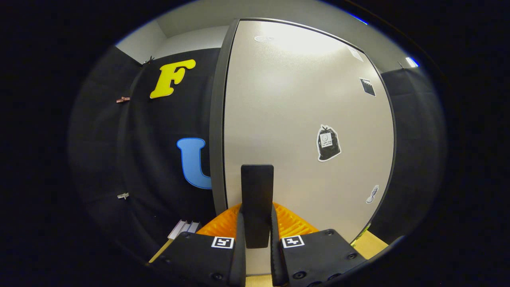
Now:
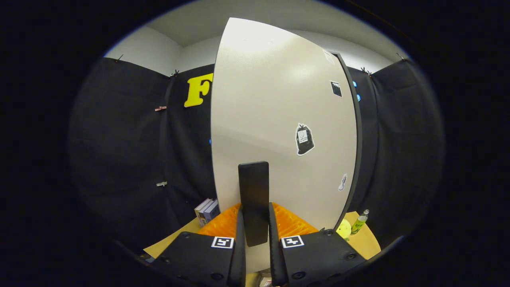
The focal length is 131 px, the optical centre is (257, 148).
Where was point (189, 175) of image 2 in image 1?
[153, 186]
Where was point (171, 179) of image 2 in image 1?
[133, 190]
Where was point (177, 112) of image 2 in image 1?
[141, 104]
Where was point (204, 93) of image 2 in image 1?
[176, 82]
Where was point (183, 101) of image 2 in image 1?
[150, 91]
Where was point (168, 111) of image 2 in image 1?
[131, 104]
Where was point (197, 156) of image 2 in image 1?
[161, 161]
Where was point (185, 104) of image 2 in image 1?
[152, 95]
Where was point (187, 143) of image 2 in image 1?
[149, 144]
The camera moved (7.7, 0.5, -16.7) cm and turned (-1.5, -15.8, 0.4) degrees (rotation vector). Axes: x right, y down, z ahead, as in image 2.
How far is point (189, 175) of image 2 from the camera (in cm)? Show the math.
In image 1: (153, 186)
Lens distortion: too large to triangulate
Depth by eye: about 82.9 cm
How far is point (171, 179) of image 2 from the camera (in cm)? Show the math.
In image 1: (133, 190)
Lens distortion: too large to triangulate
Depth by eye: about 83.3 cm
